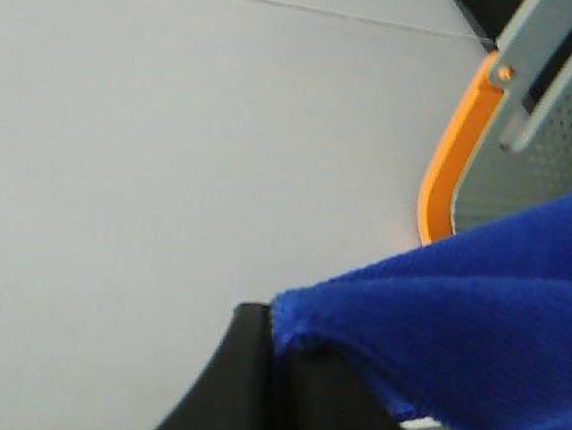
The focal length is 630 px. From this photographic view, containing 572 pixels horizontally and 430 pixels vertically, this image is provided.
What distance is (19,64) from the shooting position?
408mm

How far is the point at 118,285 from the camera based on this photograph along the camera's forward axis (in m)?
0.366

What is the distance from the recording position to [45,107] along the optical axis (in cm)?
40.1

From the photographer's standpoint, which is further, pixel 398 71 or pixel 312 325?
pixel 398 71

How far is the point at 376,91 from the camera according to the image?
53.6 centimetres

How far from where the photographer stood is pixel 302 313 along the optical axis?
0.330 ft

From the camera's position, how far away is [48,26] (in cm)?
43.2

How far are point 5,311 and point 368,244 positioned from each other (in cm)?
24.1

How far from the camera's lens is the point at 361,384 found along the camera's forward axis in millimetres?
90

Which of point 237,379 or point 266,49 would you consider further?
point 266,49

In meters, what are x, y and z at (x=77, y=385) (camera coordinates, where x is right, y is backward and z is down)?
(-0.107, -0.331, 0.088)

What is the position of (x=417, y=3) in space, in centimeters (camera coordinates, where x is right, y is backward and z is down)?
(13.1, -62.6, -21.1)

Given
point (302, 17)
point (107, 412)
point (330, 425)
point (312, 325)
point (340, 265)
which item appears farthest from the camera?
point (302, 17)

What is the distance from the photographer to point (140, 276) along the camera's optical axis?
374mm

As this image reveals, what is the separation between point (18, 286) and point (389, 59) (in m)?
0.370

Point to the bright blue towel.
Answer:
(532, 351)

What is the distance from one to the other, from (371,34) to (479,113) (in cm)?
18.5

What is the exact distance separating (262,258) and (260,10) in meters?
0.231
